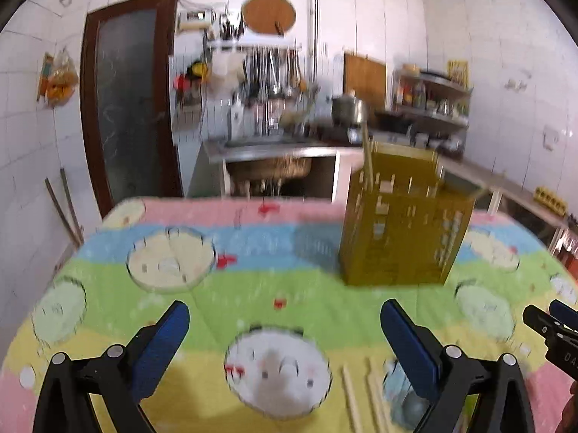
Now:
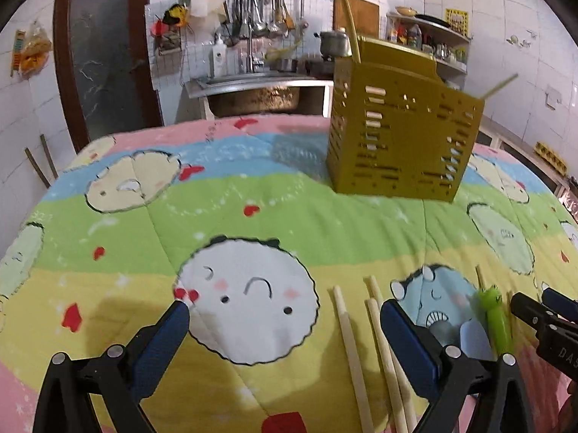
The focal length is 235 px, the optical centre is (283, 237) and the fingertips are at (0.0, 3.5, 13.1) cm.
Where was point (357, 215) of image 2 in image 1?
[362, 309]
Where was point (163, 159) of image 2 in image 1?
[197, 242]
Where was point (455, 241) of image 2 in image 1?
[440, 323]
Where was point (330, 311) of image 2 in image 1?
[340, 382]
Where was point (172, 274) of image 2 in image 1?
[222, 353]
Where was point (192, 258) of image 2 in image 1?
[236, 340]
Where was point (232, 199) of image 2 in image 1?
[264, 292]
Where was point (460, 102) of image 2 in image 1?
[452, 206]
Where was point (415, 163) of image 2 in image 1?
[412, 259]
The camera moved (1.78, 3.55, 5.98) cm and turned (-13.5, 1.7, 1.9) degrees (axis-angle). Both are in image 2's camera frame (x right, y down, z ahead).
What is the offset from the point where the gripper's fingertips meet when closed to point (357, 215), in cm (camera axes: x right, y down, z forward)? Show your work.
In image 1: (362, 309)
Lens distortion: too large to triangulate
Depth by eye ~ 19.9 cm
Right of the camera ~ 6.6 cm
Down from the camera ~ -1.9 cm
Offset = (right, down, depth) - fingertips = (6.6, -1.9, 19.9) - (0.0, 3.5, 13.1) = (6.6, -5.4, 6.8) cm
Would the fingertips close on that exact spot? no
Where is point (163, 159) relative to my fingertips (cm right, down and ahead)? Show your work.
In image 1: (197, 242)
Lens distortion: too large to triangulate
Depth by eye ~ 27.0 cm
Right of the camera ~ -16.0 cm
Down from the camera ~ -10.3 cm
Offset = (right, down, depth) - fingertips = (-16.0, -10.3, 27.0) - (0.0, 3.5, 13.1) = (-16.0, -13.8, 13.9) cm
Would the fingertips close on that exact spot? no
